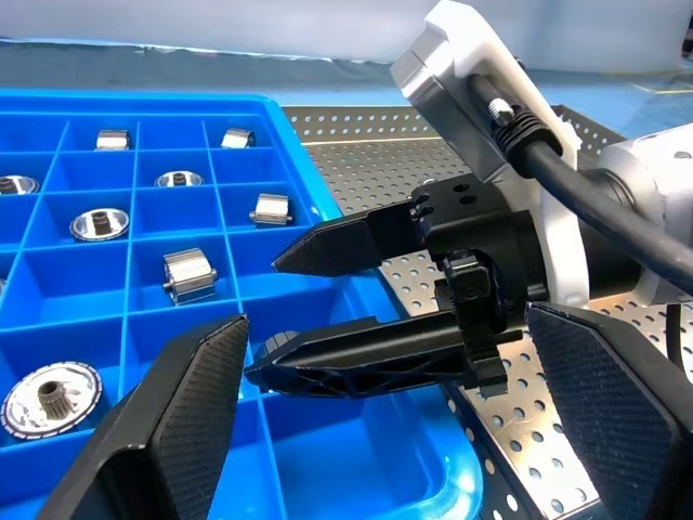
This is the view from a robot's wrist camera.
Not the pixel distance, the real one: how far is the spot at pixel (x=198, y=152) from the spot at pixel (x=403, y=80)?
roughly 20.7 cm

does the spot at pixel (x=553, y=387) exceed 7 cm in distance from the camera
yes

Find the distance between the spot at pixel (x=553, y=387) and the spot at pixel (x=218, y=395).
Roughly 7.2 cm.

What distance separates the spot at pixel (x=83, y=147) from the camera?
29.6 cm or so.

does the spot at pixel (x=218, y=395) sit further than 7 cm away from the lens
yes

